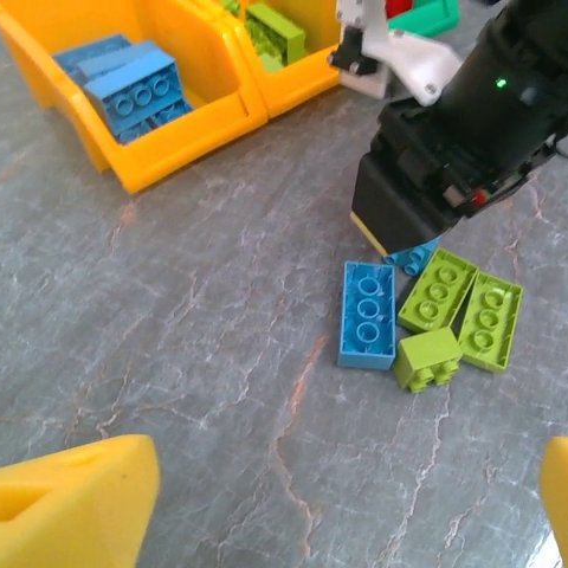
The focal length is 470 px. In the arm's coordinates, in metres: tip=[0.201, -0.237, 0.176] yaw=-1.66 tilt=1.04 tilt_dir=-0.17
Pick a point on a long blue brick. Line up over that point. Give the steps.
Long blue brick: pixel (368, 312)
Spot straight below the gripper: (310, 538)
Error right in the picture ≈ 0.031 m
Error up in the picture ≈ 0.122 m
Picture right, in the arm's axes = (cos(yaw), sin(yaw)) = (cos(-1.66), sin(-1.66)) = (-0.089, -0.996)
Picture up, in the arm's axes = (-sin(yaw), cos(yaw)) = (0.996, -0.089)
Move = error right × picture right + error up × picture up = 0.031 × (-0.089, -0.996) + 0.122 × (0.996, -0.089) = (0.119, -0.042) m
New position = tip + move = (0.201, -0.237) + (0.119, -0.042) = (0.320, -0.279) m
Distance to move = √(0.119² + (-0.042)²) = 0.126 m
Lined up before moving (within 0.02 m)? 0.126 ≥ 0.02, so no
